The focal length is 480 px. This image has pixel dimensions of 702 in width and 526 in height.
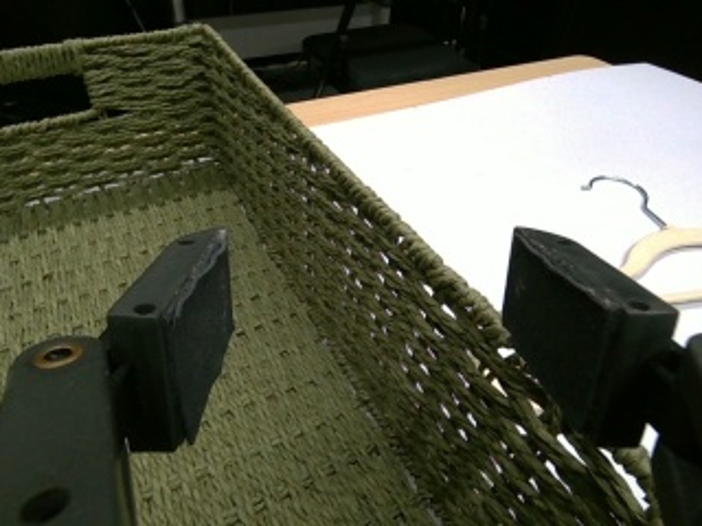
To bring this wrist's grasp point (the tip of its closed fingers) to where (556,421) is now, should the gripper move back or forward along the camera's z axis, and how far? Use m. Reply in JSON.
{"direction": "forward", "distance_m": 0.019}

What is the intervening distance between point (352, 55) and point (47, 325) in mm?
1172

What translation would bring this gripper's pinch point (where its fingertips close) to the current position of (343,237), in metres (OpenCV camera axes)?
(-0.006, -0.007, 0.114)

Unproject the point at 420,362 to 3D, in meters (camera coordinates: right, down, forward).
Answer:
(0.027, 0.040, 0.190)

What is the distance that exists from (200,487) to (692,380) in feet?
0.676

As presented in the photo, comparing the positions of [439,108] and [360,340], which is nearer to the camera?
[360,340]

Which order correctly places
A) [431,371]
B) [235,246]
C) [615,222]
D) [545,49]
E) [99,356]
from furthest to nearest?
[545,49] > [615,222] > [235,246] > [431,371] > [99,356]

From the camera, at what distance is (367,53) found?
1.295 meters

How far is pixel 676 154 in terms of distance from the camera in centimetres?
48.3

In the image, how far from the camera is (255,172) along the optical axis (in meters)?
0.318

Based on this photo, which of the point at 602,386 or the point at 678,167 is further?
the point at 678,167

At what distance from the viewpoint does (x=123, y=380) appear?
2.72 inches

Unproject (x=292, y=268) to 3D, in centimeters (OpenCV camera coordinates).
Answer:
(-3.7, 0.3, 29.9)

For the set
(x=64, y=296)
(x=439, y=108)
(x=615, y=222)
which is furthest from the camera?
(x=439, y=108)

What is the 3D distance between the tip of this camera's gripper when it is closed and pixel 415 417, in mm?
123

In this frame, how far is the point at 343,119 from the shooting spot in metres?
0.515

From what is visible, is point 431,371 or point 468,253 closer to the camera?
point 431,371

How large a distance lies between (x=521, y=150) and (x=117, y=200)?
0.372 meters

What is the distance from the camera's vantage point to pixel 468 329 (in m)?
0.157

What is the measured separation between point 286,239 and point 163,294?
221 millimetres

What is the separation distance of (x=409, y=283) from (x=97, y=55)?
11.13 inches

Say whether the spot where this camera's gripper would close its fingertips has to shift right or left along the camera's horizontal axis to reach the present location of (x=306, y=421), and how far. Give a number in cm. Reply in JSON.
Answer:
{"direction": "left", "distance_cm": 2.5}

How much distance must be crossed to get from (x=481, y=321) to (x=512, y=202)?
0.281 meters

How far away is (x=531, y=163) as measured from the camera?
1.498 feet

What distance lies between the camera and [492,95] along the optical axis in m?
0.568

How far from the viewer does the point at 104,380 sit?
6.3 centimetres

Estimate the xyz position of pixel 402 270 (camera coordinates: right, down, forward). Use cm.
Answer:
(2.0, 0.3, 18.3)
